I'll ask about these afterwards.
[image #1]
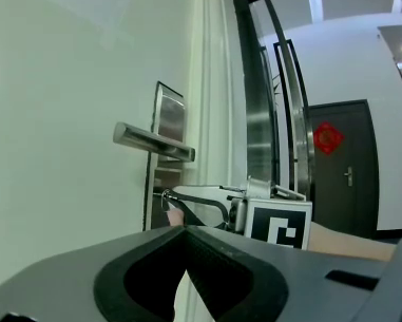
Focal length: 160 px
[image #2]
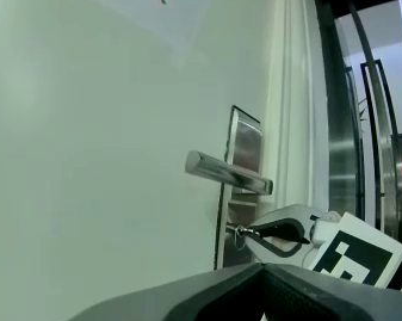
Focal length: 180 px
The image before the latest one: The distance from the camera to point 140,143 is 15.7 cm.
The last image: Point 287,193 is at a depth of 29.1 cm.
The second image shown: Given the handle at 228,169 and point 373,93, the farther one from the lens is point 373,93.
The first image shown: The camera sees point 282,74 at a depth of 161.1 cm.
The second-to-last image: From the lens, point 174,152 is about 20.5 cm away.
